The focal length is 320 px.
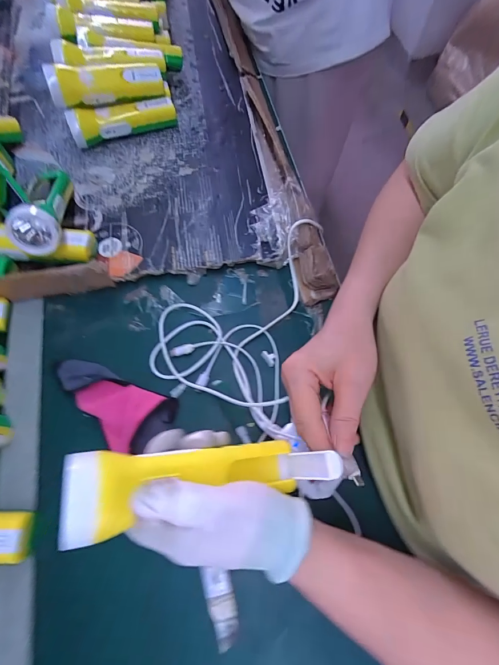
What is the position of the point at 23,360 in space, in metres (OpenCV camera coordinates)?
(-0.284, 0.036, 0.409)

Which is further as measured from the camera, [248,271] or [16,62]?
[16,62]

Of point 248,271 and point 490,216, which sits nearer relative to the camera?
point 490,216

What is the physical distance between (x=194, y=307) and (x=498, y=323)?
0.318 m

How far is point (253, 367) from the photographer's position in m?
0.394

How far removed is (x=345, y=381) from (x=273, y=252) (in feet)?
0.804

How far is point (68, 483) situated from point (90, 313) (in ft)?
0.914

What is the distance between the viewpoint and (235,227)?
467 mm

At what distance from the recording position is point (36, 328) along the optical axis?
0.423 m

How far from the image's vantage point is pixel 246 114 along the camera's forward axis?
566 mm

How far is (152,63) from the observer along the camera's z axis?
20.34 inches

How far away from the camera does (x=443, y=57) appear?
1594 mm

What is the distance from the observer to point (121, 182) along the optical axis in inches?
19.95

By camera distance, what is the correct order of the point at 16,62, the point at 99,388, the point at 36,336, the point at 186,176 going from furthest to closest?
1. the point at 16,62
2. the point at 186,176
3. the point at 36,336
4. the point at 99,388

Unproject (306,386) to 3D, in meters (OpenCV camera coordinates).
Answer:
(0.045, 0.043, 0.258)

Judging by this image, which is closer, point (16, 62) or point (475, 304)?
point (475, 304)

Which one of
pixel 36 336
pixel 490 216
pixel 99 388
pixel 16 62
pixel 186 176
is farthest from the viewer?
pixel 16 62

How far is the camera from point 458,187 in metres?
0.237

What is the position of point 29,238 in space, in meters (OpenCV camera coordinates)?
(-0.268, -0.115, 0.396)

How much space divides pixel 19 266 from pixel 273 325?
0.353 metres

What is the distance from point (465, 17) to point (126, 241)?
1987 millimetres

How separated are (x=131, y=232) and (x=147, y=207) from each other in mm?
52

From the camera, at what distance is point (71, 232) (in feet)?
1.394
